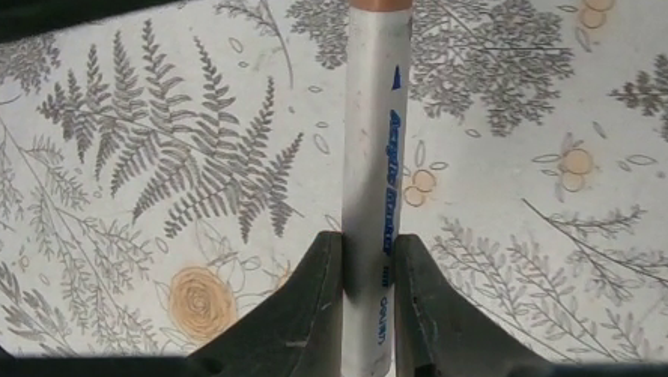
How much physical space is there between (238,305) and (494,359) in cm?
25.3

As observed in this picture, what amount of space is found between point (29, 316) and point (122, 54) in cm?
16.9

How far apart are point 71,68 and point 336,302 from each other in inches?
11.04

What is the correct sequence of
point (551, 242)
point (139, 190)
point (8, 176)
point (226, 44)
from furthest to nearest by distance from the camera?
point (8, 176) → point (139, 190) → point (226, 44) → point (551, 242)

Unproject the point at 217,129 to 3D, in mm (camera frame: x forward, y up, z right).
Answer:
(304, 27, -53)

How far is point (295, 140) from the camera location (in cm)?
28.8

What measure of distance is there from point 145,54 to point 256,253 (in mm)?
109

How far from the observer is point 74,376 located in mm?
35

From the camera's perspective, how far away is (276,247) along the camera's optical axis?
0.302 metres

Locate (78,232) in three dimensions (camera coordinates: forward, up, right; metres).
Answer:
(0.355, -0.023, -0.135)

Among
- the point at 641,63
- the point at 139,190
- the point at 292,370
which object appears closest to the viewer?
the point at 292,370

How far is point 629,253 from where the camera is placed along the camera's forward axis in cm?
23.4

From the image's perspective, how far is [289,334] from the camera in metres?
0.087

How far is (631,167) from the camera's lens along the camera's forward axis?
0.750 ft

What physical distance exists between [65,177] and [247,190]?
0.114 m

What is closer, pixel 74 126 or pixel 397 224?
pixel 397 224

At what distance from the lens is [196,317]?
0.331 metres

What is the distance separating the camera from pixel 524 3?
9.22 inches

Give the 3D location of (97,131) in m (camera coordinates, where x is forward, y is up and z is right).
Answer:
(0.337, 0.029, -0.120)

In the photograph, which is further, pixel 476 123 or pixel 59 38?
pixel 59 38

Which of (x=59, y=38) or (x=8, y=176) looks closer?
(x=59, y=38)

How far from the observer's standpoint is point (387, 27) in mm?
123

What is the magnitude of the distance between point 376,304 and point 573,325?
13.8 centimetres
